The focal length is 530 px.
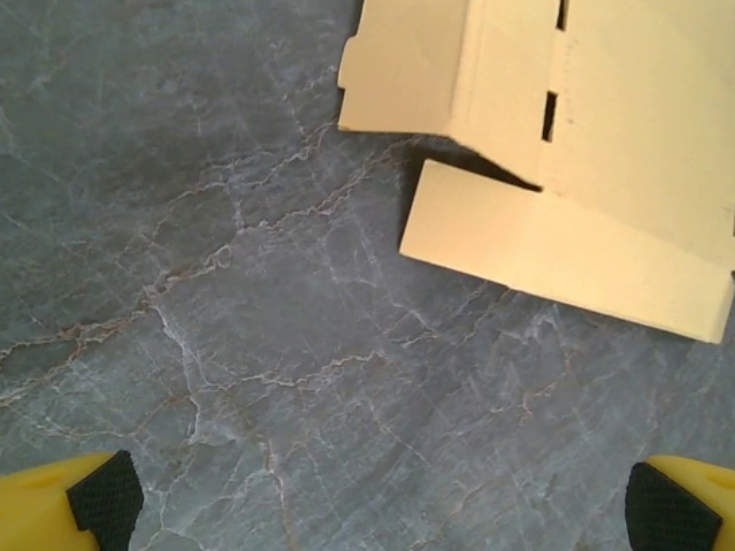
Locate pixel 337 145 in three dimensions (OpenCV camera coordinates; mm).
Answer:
(-10, -44, 181)

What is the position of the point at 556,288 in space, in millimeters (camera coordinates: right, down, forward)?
(69, 5, 191)

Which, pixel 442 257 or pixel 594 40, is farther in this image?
pixel 594 40

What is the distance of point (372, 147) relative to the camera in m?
0.188

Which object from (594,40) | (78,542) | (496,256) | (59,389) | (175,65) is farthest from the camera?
(594,40)

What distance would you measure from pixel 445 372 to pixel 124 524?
0.127 metres

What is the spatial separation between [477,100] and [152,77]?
10.0cm

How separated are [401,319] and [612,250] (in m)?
0.092

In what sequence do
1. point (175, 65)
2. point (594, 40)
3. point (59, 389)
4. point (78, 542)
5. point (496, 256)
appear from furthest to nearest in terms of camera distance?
point (594, 40) > point (496, 256) > point (175, 65) > point (59, 389) > point (78, 542)

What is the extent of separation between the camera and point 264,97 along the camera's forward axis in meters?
0.168

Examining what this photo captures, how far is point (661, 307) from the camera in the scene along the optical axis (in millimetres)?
226

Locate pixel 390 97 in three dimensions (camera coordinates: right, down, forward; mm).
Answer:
(8, -60, 179)

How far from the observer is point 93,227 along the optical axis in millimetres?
139

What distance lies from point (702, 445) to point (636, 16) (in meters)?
0.221

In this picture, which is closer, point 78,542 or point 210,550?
point 78,542

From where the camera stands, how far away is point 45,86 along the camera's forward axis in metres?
0.137

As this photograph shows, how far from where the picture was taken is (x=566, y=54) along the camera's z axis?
19.7 cm

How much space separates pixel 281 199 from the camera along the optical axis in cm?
16.8

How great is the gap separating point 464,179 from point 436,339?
0.058m

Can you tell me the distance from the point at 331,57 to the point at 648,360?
210 millimetres

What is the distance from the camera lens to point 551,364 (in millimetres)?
225

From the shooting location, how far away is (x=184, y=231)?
5.96 inches

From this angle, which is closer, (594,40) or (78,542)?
(78,542)
